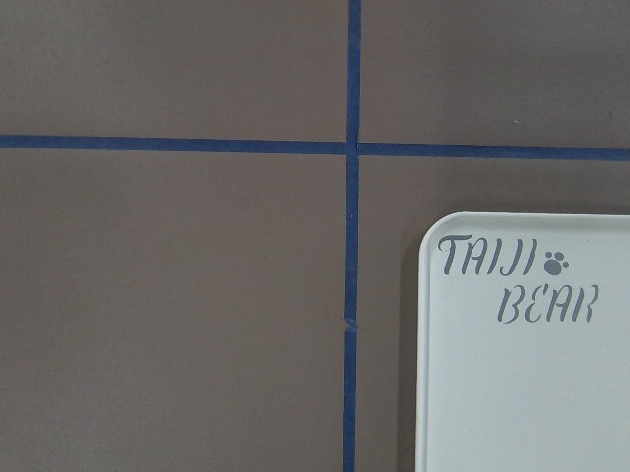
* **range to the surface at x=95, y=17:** 13 in
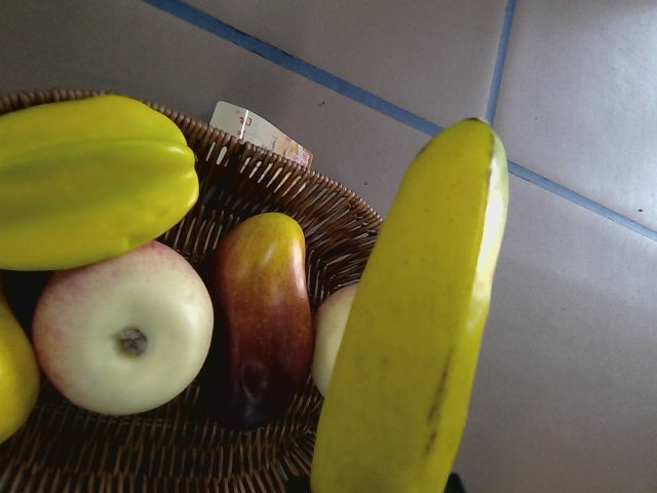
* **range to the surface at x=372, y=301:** 5 in
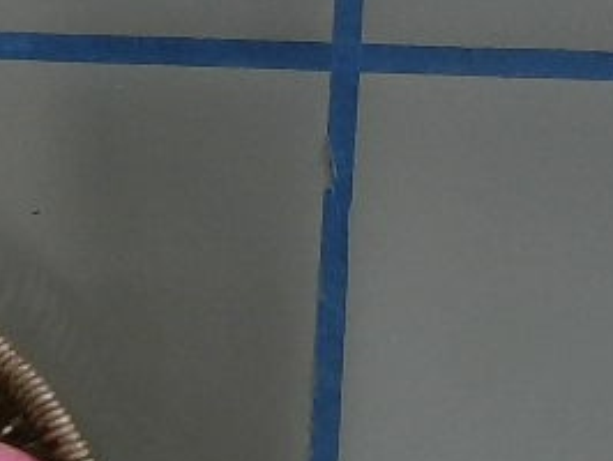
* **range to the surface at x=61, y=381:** 15 in
